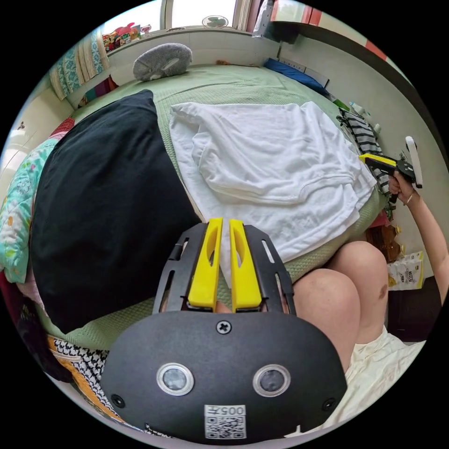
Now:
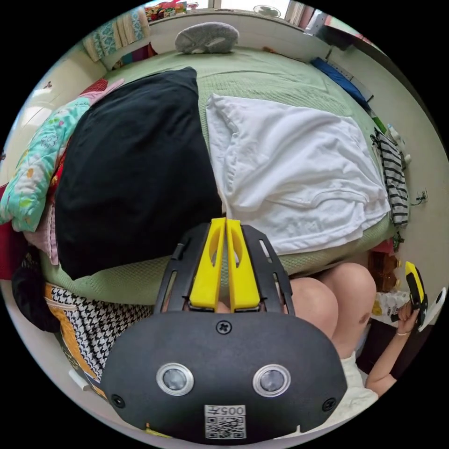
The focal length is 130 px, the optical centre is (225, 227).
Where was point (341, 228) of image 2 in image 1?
[337, 215]
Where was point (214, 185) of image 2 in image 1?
[189, 205]
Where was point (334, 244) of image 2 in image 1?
[334, 234]
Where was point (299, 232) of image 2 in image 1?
[295, 233]
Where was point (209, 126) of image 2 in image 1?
[174, 144]
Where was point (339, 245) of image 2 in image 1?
[340, 234]
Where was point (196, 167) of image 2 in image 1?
[164, 188]
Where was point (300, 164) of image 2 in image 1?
[277, 162]
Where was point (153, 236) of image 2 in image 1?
[132, 277]
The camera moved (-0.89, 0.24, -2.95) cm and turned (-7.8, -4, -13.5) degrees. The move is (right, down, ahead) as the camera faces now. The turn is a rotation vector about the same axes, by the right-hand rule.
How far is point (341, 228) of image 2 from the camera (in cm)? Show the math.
In image 1: (337, 215)
Lens distortion: too large to triangulate
Estimated depth ≈ 23.0 cm
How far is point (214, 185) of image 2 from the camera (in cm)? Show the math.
In image 1: (189, 205)
Lens distortion: small
Corrected for the turn = (189, 205) rotated by (7.8, 4, 13.5) degrees = (206, 180)
Shift in x = 206 - 214 = -8 px, too small to triangulate
Estimated depth ≈ 19.1 cm
